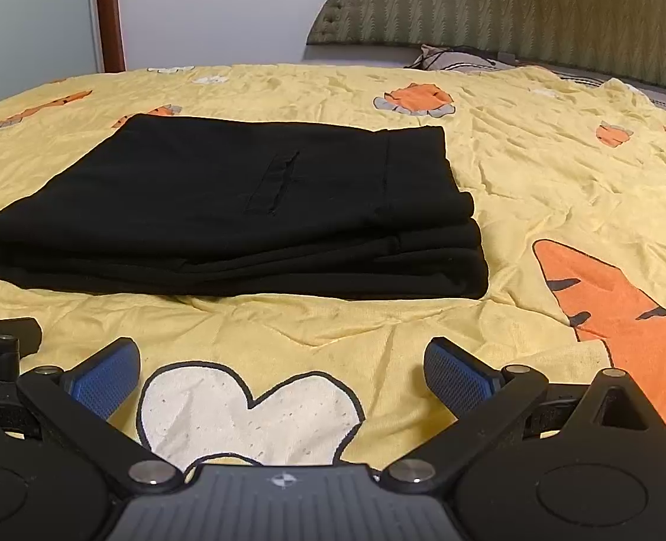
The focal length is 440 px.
Input: Camera-to-spot at (206,219) range, in cm?
Output: 20.8
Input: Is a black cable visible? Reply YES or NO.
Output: NO
Input: What's the distance from my viewpoint to the spot at (122,60), in cm?
Output: 134.3
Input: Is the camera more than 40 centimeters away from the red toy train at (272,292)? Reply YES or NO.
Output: not in view
